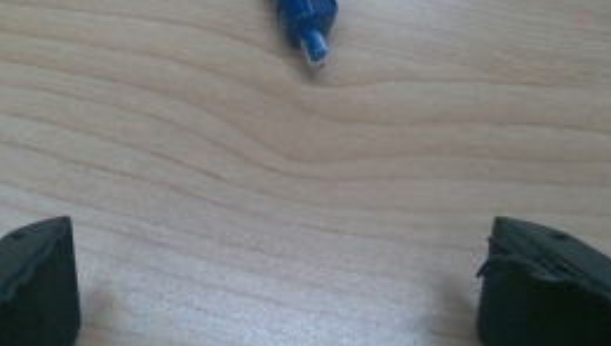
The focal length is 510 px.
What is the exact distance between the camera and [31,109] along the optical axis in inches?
4.78

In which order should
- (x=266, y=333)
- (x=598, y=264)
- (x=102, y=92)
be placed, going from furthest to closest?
(x=102, y=92) → (x=266, y=333) → (x=598, y=264)

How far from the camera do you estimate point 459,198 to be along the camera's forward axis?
0.121 metres

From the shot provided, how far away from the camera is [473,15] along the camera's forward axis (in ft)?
0.512

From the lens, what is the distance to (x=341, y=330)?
101mm

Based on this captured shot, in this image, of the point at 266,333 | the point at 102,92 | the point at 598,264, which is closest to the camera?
the point at 598,264

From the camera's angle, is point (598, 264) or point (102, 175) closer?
point (598, 264)

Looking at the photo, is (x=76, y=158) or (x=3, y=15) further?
(x=3, y=15)

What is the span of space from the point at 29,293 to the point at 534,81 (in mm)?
131

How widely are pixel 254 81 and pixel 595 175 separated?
0.084 meters

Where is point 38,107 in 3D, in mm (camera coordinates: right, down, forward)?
(-67, -17, 122)

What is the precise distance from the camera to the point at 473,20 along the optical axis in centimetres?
15.5

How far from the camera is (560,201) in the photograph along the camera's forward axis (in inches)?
4.90

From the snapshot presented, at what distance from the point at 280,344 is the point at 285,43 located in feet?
0.268

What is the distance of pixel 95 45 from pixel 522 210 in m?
0.114

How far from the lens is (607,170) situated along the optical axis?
13.1 cm

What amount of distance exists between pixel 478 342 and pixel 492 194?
0.035 m

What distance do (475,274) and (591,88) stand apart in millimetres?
66

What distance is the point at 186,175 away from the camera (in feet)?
0.381

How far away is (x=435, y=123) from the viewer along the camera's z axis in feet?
0.436

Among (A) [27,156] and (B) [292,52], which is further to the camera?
(B) [292,52]

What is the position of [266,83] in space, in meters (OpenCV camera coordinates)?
(-0.011, -0.023, 0.134)

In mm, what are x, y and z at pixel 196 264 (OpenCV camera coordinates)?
(-23, 19, 105)
